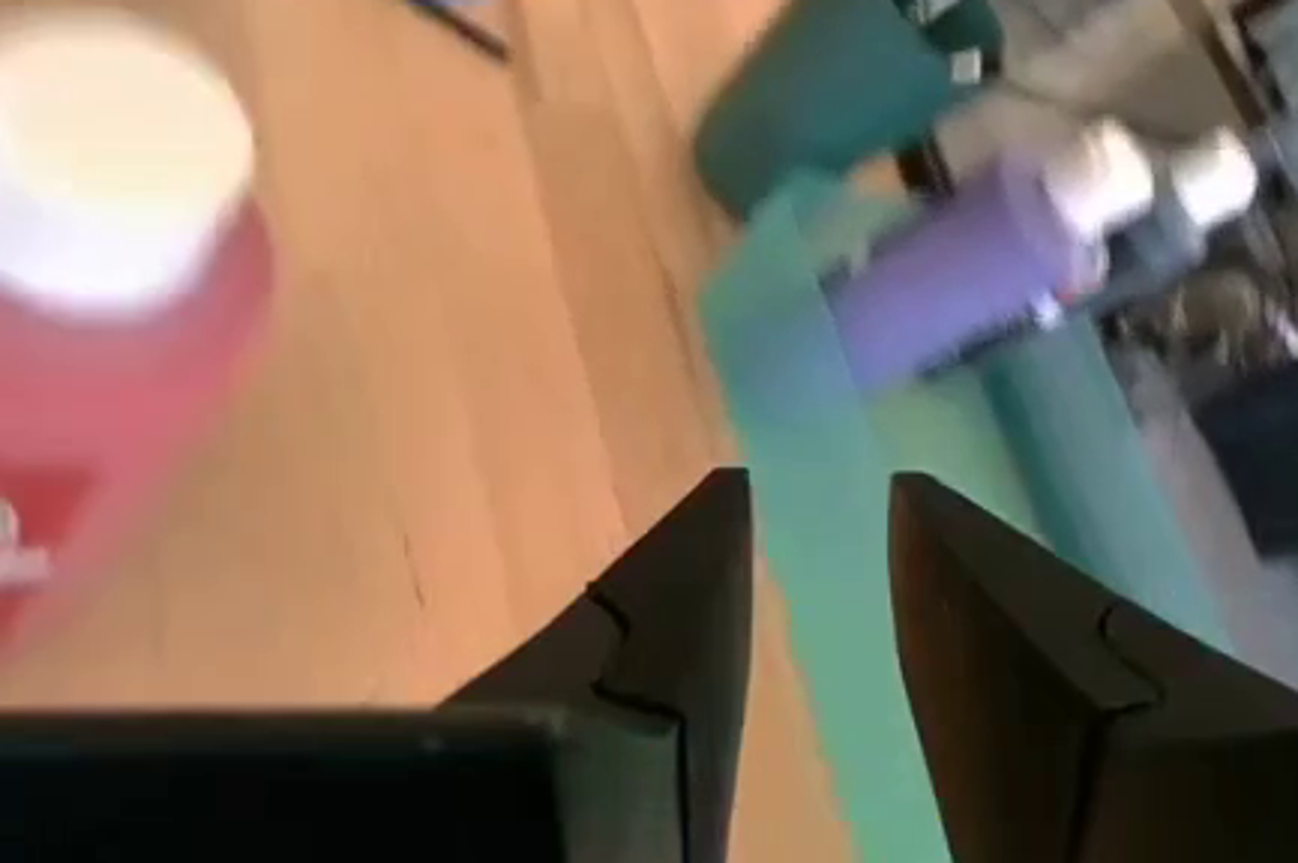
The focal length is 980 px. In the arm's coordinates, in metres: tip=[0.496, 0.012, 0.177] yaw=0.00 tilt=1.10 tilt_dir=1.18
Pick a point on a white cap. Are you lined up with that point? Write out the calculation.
White cap: pixel (100, 175)
Spot straight below the gripper: (311, 778)
Offset right in the picture ≈ -0.079 m
Offset up in the picture ≈ 0.027 m
Picture right, in the arm's axes = (cos(yaw), sin(yaw)) = (cos(0.00), sin(0.00)) = (1.000, 0.000)
Picture up, in the arm's axes = (-sin(yaw), cos(yaw)) = (0.000, 1.000)
Move = offset right · picture right + offset up · picture up = -0.079 · (1.000, 0.000) + 0.027 · (0.000, 1.000) = (-0.079, 0.027) m
Goal = tip + move = (0.496, 0.012) + (-0.079, 0.027) = (0.417, 0.039) m
Length of the move = √((-0.079)² + 0.027²) = 0.083 m
Lined up (within 0.02 m)? 0.083 ≥ 0.02, so no
